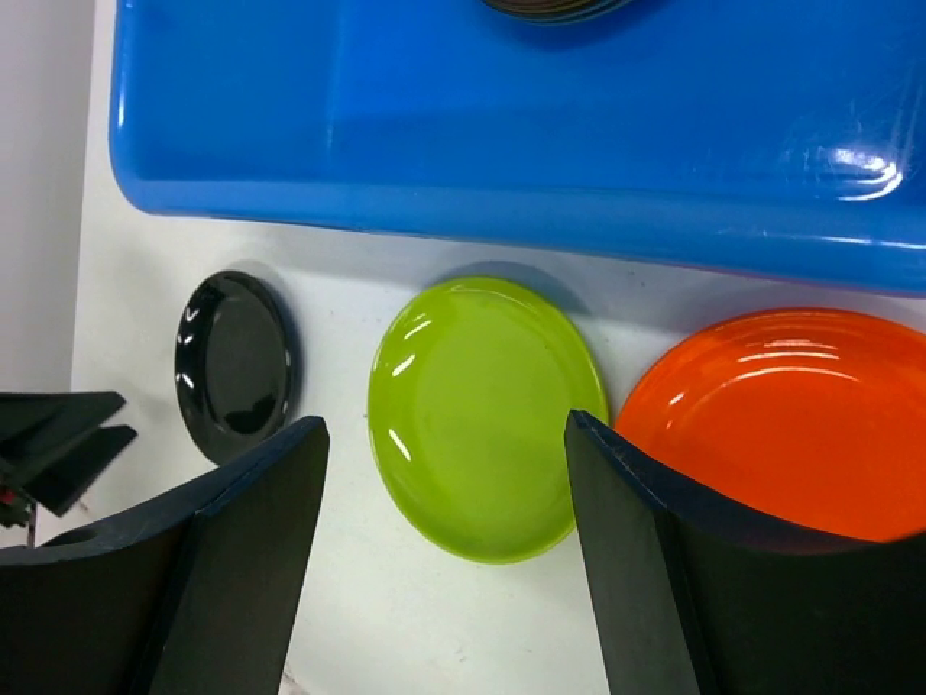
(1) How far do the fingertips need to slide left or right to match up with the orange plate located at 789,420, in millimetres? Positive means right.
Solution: 134
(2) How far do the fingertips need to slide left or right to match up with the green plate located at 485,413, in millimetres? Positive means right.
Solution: 16
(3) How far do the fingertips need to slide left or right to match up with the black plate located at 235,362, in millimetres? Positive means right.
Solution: -171
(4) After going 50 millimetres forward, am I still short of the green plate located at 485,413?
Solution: yep
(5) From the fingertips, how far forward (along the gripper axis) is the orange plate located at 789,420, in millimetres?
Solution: 42
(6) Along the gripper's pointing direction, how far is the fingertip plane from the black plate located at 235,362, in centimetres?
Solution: 19.5
